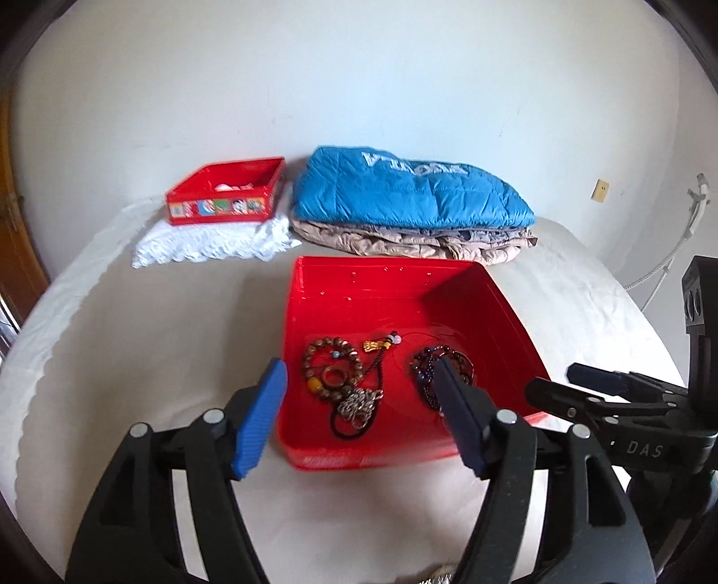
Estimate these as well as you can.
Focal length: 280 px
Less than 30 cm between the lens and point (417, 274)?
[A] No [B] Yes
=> [A]
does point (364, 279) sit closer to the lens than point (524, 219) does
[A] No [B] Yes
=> [B]
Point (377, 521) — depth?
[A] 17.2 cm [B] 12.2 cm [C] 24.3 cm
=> [A]
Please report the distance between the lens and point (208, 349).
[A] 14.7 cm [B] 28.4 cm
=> [B]
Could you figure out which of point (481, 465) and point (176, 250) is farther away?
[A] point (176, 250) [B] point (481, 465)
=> [A]
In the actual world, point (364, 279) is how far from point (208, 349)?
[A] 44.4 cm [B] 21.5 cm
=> [B]
